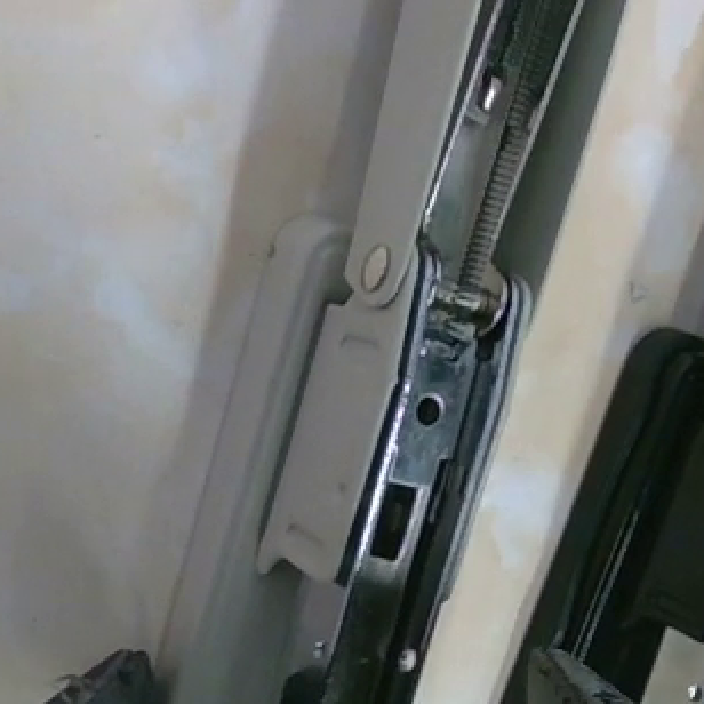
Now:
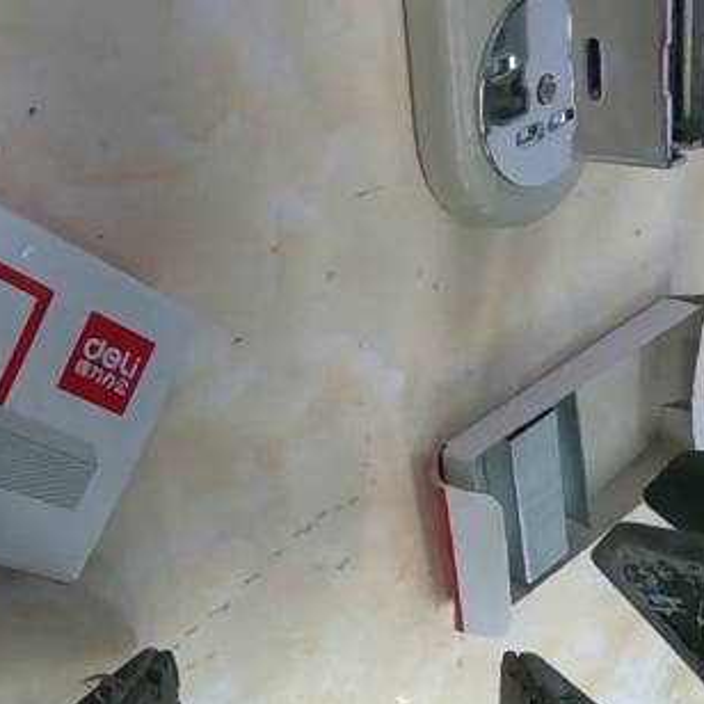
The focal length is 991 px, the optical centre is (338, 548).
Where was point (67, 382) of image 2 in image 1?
out of view
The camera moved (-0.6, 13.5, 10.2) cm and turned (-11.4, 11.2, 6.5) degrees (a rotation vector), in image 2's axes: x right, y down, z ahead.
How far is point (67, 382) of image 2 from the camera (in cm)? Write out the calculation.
Same point in image 1: out of view, so can't triangulate
Depth by eye: about 11.6 cm
